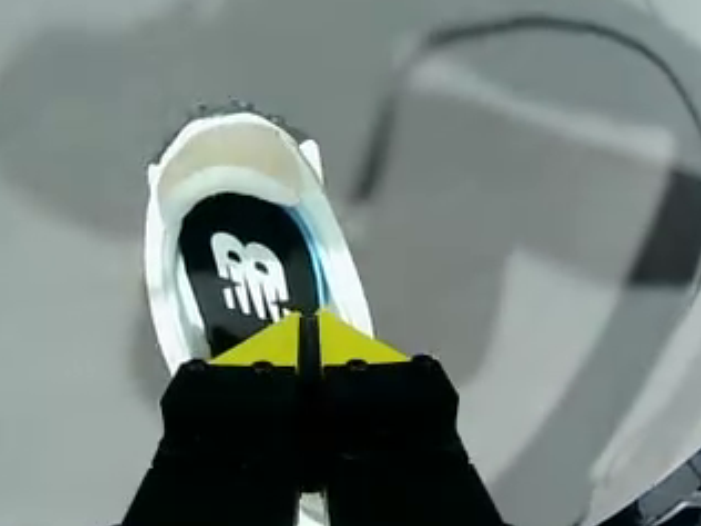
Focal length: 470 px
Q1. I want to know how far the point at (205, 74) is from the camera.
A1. About 23.5 centimetres.

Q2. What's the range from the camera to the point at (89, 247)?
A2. About 24.0 centimetres from the camera.

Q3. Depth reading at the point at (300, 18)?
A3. 24.1 centimetres.

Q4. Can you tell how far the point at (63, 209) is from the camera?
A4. Approximately 23.2 centimetres.

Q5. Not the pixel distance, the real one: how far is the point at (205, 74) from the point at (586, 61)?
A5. 26.5 centimetres

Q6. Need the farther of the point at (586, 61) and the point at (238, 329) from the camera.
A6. The point at (586, 61) sits farther back.

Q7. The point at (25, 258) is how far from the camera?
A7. Approximately 23.2 centimetres.

